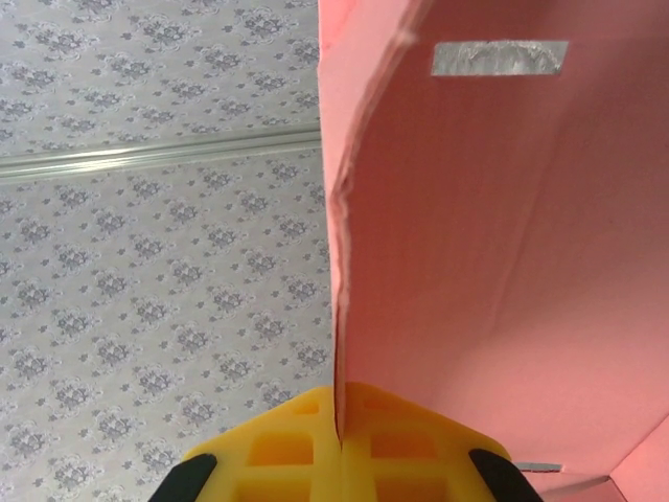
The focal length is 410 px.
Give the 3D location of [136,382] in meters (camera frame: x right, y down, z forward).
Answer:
(-0.325, 0.213, 0.659)

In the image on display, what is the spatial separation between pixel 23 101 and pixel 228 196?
333 mm

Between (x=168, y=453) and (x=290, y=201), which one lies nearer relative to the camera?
(x=168, y=453)

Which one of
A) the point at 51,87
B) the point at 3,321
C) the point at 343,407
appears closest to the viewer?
the point at 343,407

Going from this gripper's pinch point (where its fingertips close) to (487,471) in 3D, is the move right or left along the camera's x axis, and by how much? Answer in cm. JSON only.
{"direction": "right", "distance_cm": 2.0}

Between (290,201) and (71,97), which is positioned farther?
(290,201)

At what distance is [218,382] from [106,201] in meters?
0.392

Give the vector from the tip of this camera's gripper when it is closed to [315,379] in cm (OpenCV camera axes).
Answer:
(-3.5, 17.5, 58.0)

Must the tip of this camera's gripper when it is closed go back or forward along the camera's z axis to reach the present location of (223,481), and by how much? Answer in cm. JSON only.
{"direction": "back", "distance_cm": 3.6}

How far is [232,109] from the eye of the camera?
709 mm

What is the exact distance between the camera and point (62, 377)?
0.655m

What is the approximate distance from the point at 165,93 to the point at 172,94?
0.43 inches

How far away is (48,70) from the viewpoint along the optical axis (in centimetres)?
56.1

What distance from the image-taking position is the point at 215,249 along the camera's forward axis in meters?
0.732

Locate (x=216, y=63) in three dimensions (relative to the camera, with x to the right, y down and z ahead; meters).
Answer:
(-0.176, -0.278, 0.599)

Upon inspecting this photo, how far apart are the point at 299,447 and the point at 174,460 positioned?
2.209ft

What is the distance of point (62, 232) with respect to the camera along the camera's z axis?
2.379ft

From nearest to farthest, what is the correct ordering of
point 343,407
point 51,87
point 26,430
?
point 343,407, point 51,87, point 26,430

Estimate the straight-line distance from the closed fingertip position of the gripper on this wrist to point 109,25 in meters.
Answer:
0.598

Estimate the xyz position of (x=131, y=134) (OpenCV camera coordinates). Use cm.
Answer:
(-36.7, -21.0, 72.7)

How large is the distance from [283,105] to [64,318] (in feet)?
1.714

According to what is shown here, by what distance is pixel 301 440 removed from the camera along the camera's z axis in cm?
7.1

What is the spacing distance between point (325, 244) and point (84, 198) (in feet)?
1.486

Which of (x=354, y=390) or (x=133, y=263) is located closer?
(x=354, y=390)

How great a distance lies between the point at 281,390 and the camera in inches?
26.22

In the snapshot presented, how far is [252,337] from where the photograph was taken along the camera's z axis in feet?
2.264

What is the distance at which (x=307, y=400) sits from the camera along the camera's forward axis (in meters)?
0.083
